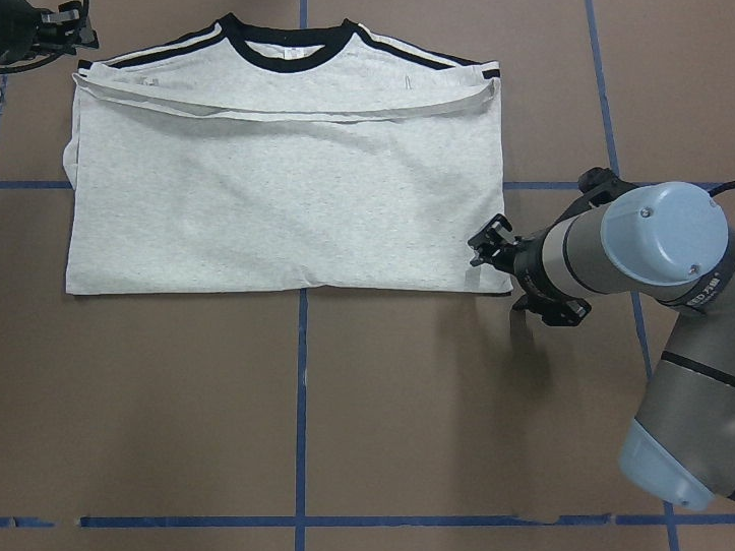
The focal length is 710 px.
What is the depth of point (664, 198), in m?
0.516
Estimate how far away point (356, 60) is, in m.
0.964
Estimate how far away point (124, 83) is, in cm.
90.9
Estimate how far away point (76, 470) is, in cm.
77.2
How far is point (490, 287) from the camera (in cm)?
85.2
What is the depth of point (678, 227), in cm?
51.5
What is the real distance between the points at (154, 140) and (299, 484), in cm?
46.1
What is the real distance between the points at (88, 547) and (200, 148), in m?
0.483
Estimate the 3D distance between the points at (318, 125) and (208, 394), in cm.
36.8
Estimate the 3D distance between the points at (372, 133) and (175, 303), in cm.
32.6
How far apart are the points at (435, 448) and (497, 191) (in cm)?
31.7
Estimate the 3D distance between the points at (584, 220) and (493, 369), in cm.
27.0
